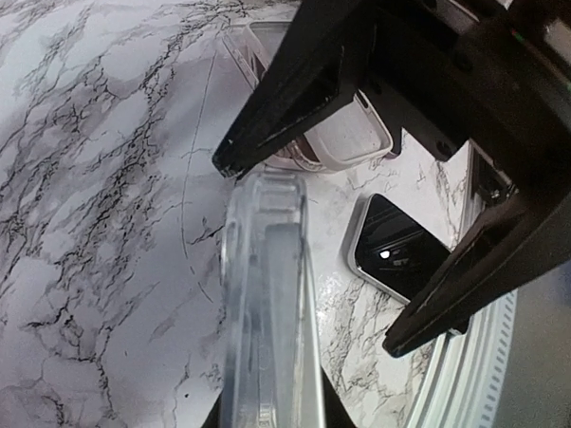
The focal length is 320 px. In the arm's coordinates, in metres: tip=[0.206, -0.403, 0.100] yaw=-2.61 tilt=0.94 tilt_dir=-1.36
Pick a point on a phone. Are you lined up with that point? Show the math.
Phone: pixel (395, 254)
Spot straight below the gripper: (218, 361)
Offset right in the image ≈ 0.130 m
Offset up in the image ≈ 0.073 m
Image right, in the arm's axes = (cos(yaw), sin(yaw)) = (cos(-2.61), sin(-2.61)) = (-0.862, -0.507)
Image up, in the arm's axes = (-sin(yaw), cos(yaw)) = (0.507, -0.862)
Move = offset right · image right + offset up · image up = 0.130 · (-0.862, -0.507) + 0.073 · (0.507, -0.862) = (-0.075, -0.129) m
Target = tip + move = (0.206, -0.403) + (-0.075, -0.129) = (0.131, -0.532) m
Distance to move = √((-0.075)² + (-0.129)²) = 0.149 m
Lined up (within 0.02 m)? 0.149 ≥ 0.02, so no
